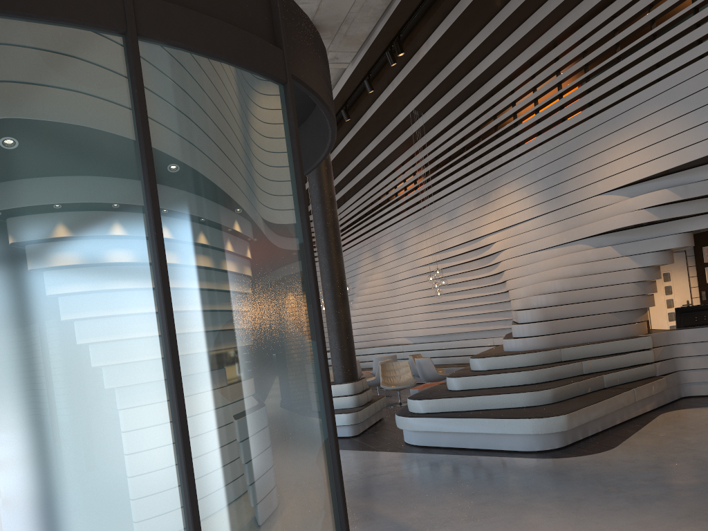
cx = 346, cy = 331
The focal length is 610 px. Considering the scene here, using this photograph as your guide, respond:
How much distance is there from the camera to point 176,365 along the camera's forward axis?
5.54ft

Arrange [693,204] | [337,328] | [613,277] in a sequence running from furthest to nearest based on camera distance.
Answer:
[337,328] > [613,277] > [693,204]

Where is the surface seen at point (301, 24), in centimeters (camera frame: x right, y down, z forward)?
(-18, -120, 238)

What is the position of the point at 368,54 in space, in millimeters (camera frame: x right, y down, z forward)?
(352, -4584, 10106)

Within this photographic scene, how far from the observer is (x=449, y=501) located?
4932 mm

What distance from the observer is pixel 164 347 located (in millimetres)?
1696

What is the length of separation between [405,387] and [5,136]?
9553 mm

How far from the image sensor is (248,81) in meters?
2.00

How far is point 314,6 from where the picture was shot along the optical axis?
335 inches

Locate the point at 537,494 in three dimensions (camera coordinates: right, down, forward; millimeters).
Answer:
(1513, 1290, 4837)

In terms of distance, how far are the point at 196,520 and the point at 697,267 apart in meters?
10.9

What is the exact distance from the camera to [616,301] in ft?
26.5

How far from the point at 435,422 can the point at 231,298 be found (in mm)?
5352

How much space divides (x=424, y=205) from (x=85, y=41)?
1230 centimetres

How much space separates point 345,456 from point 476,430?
63.0 inches

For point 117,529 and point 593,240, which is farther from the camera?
point 593,240

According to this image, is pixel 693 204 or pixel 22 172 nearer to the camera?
pixel 22 172

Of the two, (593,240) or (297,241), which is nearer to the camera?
(297,241)

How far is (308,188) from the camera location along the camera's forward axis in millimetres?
18128

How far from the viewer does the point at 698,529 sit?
3.73m

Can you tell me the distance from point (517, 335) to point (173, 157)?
23.2 feet

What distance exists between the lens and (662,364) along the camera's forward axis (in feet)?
26.1

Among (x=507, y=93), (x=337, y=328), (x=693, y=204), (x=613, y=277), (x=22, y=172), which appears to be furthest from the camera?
(x=507, y=93)
